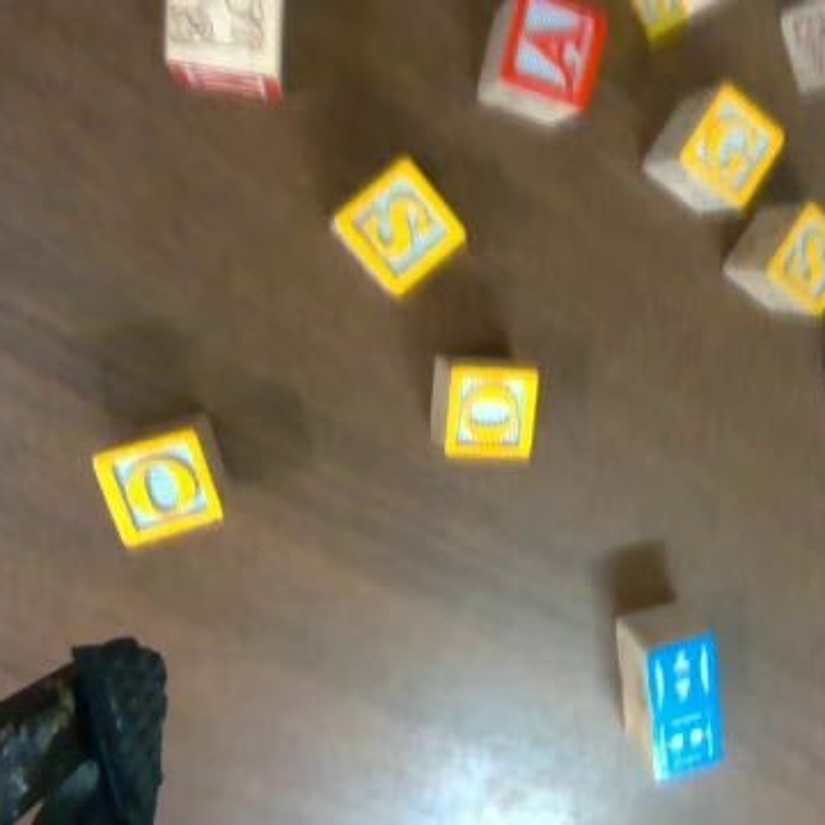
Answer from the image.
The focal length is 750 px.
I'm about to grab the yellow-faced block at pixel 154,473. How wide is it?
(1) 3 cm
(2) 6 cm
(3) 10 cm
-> 1
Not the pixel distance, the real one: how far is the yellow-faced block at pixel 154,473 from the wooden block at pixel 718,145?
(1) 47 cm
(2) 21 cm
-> 2
